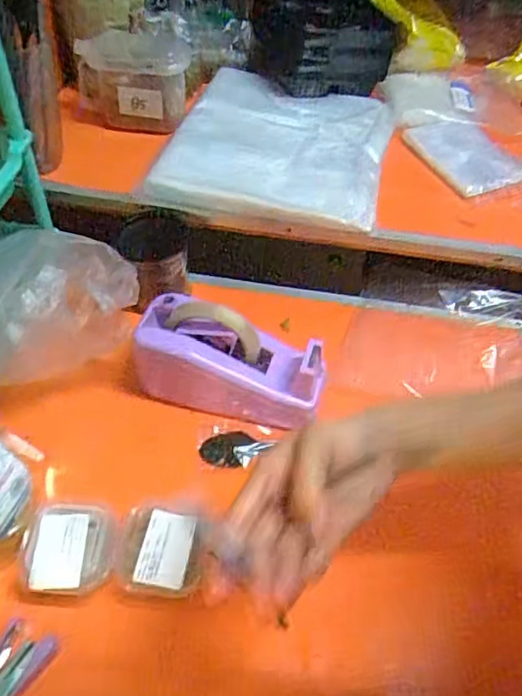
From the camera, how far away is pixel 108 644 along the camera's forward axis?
1.528 feet

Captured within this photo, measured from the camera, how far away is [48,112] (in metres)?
0.73

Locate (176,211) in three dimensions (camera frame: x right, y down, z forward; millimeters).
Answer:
(-98, -159, 658)

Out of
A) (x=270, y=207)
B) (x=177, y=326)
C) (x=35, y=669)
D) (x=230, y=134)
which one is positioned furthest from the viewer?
(x=230, y=134)

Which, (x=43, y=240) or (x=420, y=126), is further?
(x=420, y=126)

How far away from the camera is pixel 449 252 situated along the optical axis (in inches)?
24.86

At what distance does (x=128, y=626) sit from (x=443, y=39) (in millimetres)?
774

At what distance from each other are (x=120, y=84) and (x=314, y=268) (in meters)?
0.33

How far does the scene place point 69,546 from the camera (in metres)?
0.48

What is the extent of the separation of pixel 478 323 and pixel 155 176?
15.84 inches

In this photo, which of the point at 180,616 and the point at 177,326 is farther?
the point at 177,326

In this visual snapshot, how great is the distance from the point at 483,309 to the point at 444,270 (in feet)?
0.20

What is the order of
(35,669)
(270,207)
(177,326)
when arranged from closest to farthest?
1. (35,669)
2. (177,326)
3. (270,207)

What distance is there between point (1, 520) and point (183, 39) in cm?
60.2

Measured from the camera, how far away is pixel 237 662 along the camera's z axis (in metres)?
0.46

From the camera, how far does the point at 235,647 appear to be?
467mm

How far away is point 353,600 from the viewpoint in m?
0.49

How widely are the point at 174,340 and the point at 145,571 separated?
0.21 metres

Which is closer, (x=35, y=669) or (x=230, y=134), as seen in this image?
(x=35, y=669)

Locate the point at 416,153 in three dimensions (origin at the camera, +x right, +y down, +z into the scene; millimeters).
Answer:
(193, -243, 711)

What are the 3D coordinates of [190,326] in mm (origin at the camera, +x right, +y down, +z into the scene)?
(-69, -22, 560)

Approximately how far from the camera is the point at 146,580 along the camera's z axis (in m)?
0.47

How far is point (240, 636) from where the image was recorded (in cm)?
47.1
